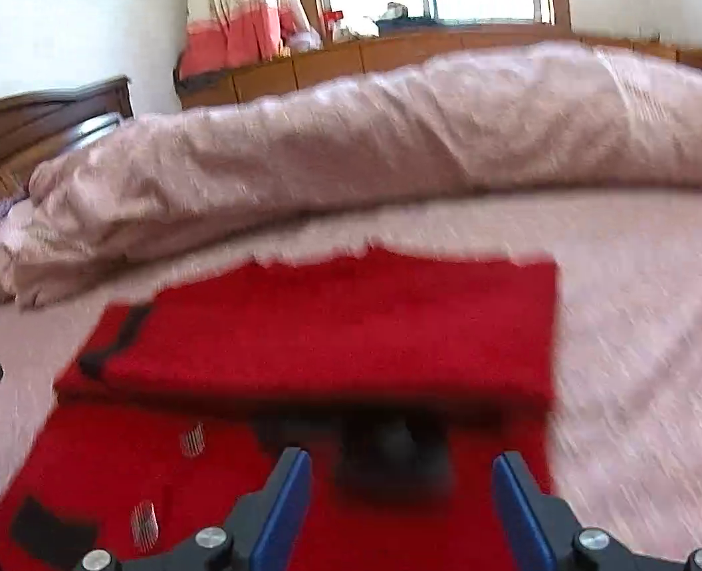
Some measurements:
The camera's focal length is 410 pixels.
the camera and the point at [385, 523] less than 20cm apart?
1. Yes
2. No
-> 1
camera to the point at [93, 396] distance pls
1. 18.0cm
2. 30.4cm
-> 2
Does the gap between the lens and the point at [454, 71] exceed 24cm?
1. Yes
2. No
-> 1
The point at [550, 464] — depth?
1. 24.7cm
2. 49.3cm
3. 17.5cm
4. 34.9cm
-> 3
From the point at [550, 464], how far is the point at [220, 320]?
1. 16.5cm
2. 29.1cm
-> 2
